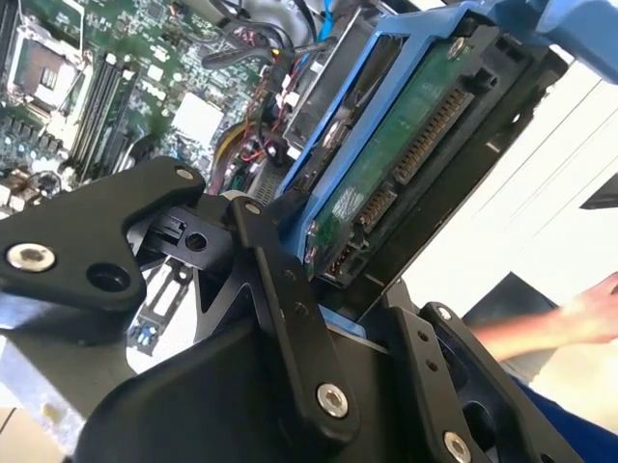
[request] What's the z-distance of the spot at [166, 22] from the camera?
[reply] 39.3cm
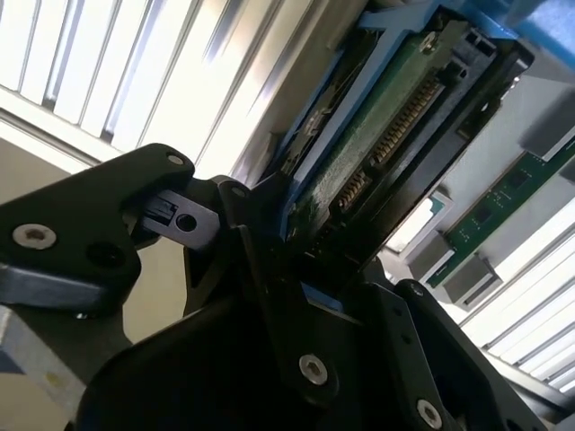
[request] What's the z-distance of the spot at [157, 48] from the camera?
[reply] 21.9cm
